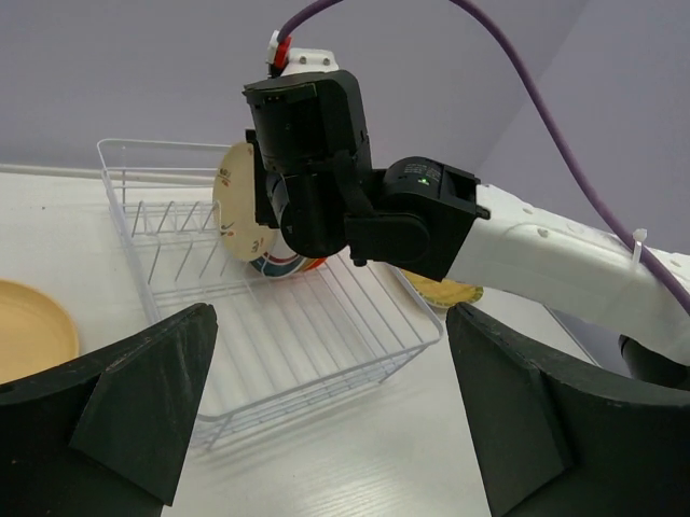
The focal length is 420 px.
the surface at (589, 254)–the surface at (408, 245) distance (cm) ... 11.4
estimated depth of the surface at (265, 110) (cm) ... 25.3
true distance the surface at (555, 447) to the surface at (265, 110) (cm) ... 23.5
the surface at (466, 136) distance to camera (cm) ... 95.3
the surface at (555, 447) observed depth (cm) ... 7.5
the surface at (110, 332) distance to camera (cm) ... 46.3
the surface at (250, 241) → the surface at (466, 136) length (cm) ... 63.6
